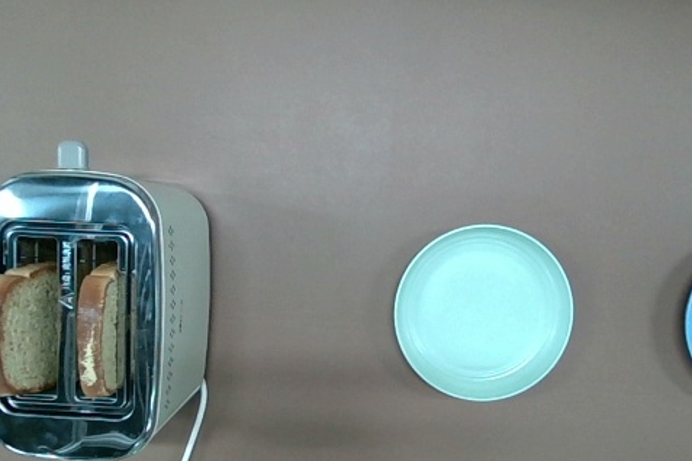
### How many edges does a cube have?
Twelve

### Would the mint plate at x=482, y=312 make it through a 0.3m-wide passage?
Yes.

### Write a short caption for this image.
Toaster with bread beside an empty plate

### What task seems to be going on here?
Making toast

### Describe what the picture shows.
A two-slot toaster holding slices of bread sits on a plain brownish surface near an empty pale green plate, with the edge of a blue object just in view at the right.

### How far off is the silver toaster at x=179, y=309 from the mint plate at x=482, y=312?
0.333m.

